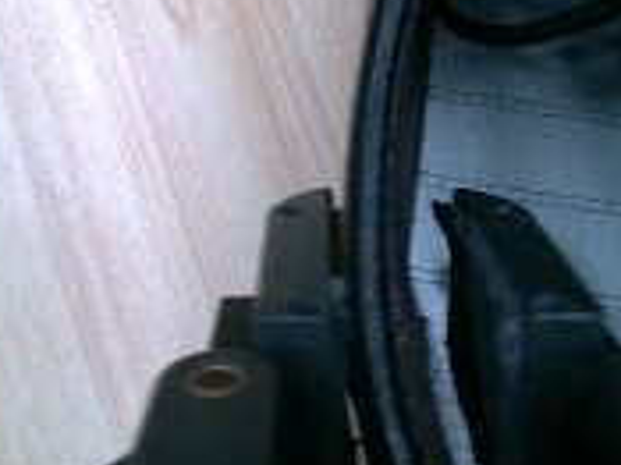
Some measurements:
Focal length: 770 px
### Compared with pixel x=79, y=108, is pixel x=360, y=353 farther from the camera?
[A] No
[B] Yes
A

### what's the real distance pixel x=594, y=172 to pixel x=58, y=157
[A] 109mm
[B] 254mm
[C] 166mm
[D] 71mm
A

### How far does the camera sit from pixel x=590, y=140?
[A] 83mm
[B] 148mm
B

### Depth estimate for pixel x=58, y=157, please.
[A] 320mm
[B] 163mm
B

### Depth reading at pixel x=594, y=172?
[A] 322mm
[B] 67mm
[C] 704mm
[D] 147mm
D

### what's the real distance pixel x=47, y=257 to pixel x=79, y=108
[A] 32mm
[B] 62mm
A

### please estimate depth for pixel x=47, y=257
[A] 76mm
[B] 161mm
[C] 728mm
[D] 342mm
B

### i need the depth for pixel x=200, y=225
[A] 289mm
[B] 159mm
B

